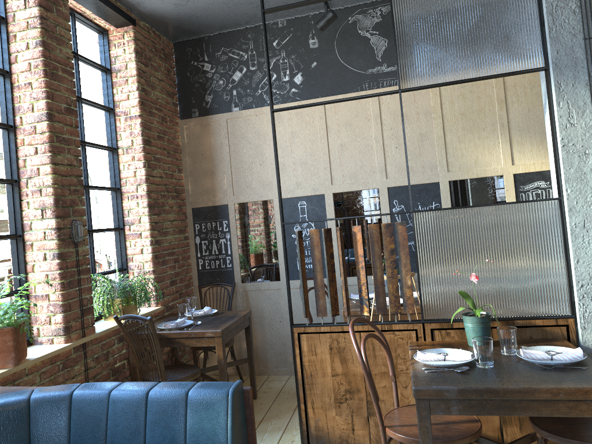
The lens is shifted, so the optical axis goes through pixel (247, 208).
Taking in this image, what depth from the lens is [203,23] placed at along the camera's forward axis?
4.72m

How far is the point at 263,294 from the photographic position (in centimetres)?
481

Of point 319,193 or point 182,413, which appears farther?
point 319,193

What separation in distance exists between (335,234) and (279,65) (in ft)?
5.48

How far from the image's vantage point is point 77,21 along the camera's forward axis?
4034mm

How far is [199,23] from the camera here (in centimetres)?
470

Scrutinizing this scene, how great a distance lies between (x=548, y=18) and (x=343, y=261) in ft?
5.26

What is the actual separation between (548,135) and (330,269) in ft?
4.44

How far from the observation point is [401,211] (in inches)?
176

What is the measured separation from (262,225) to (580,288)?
277 cm

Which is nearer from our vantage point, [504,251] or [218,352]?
[504,251]

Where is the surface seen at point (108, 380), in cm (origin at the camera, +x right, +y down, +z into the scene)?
(-95, 117, 348)

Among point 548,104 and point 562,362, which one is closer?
point 562,362

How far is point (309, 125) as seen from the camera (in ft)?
15.4

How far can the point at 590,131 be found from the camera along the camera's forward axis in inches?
97.9

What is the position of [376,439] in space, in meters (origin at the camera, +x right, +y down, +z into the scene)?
(0.71, 1.27, 2.81)

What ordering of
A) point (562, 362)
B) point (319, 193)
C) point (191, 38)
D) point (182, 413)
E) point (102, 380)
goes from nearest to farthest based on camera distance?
1. point (182, 413)
2. point (562, 362)
3. point (102, 380)
4. point (319, 193)
5. point (191, 38)

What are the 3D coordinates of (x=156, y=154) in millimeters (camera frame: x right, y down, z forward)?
(-806, -478, 4493)

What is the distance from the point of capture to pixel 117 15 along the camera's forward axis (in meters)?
4.10

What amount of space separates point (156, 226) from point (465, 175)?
2654mm

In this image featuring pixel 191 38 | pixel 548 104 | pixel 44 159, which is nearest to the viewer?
pixel 548 104

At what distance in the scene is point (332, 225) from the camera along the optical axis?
4622 mm

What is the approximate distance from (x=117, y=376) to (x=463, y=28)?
309 centimetres
